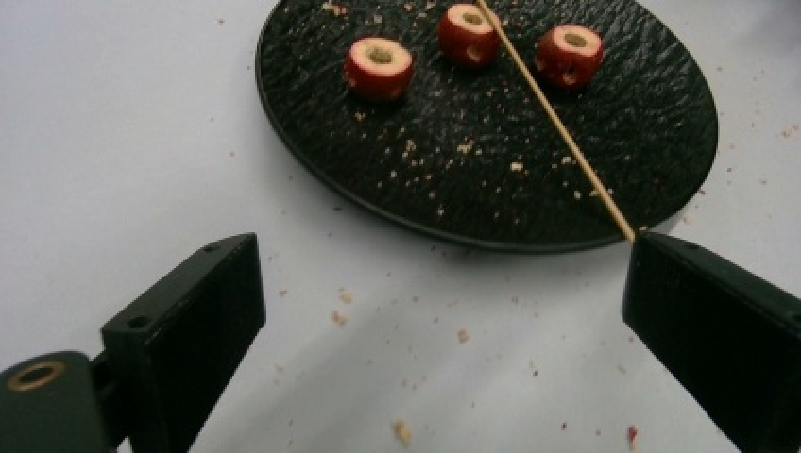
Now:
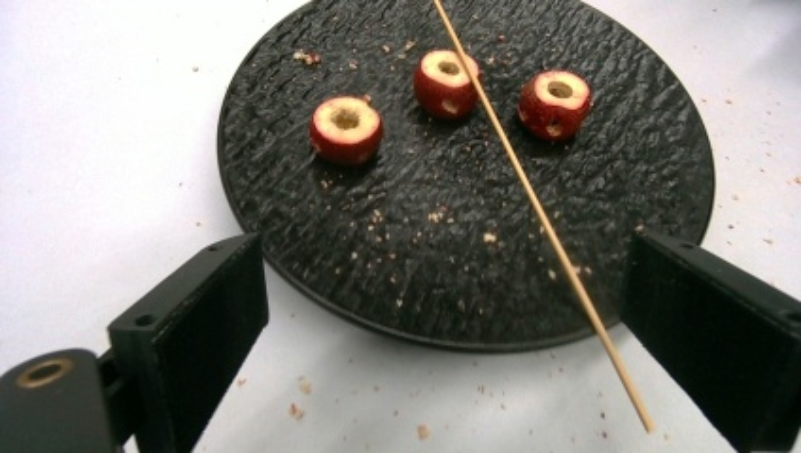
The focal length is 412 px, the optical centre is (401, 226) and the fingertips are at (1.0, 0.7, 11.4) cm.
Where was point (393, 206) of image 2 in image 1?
[424, 138]
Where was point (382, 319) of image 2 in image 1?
[425, 223]
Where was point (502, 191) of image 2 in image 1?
[523, 130]
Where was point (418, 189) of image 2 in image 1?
[446, 126]
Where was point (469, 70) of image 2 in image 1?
[492, 20]
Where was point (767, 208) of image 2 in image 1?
[760, 156]
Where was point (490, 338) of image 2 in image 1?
[526, 240]
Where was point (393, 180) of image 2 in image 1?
[422, 117]
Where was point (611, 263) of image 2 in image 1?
[629, 186]
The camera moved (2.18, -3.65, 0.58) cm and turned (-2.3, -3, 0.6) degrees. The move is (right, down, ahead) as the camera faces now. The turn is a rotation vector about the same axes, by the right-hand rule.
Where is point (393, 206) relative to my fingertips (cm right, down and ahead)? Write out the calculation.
Same point in image 1: (424, 138)
Lens distortion: small
Corrected for the turn = (424, 138) rotated by (2.3, 3, -0.6) degrees = (445, 120)
Parallax in y = 120 - 206 = -86 px
Pixels from centre = 120 - 226 = -106 px
Depth = (focal length * move down - pixels from centre * move ahead) / parallax = (412 * (-3.65) - (-106) * 0.58) / (-86) = (-1503.8 - (-61.48)) / (-86) = -1442.32 / (-86) = 16.8 cm
Right of the camera = (x - centre x) * depth / focal length = (393 - 401) * 16.8 / 412 = -0.3 cm
Down from the camera = (y - centre y) * depth / focal length = (206 - 226) * 16.8 / 412 = -0.8 cm
Offset = (right, down, depth) - fingertips = (-0.3, -0.8, 16.8) - (1.0, 0.7, 11.4) = (-1.3, -1.5, 5.4) cm
If I closed now, would that point be between the fingertips? no
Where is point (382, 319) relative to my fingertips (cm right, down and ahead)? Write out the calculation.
Same point in image 1: (425, 223)
Lens distortion: small
Corrected for the turn = (425, 223) rotated by (2.3, 3, -0.6) degrees = (447, 206)
Parallax in y = 206 - 319 = -113 px
Pixels from centre = 206 - 226 = -20 px
Depth = (focal length * move down - pixels from centre * move ahead) / parallax = (412 * (-3.65) - (-20) * 0.58) / (-113) = (-1503.8 - (-11.6)) / (-113) = -1492.2 / (-113) = 13.2 cm
Right of the camera = (x - centre x) * depth / focal length = (382 - 401) * 13.2 / 412 = -0.6 cm
Down from the camera = (y - centre y) * depth / focal length = (319 - 226) * 13.2 / 412 = 3.0 cm
Offset = (right, down, depth) - fingertips = (-0.6, 3.0, 13.2) - (1.0, 0.7, 11.4) = (-1.6, 2.3, 1.8) cm
If I closed now, would that point be between the fingertips? no
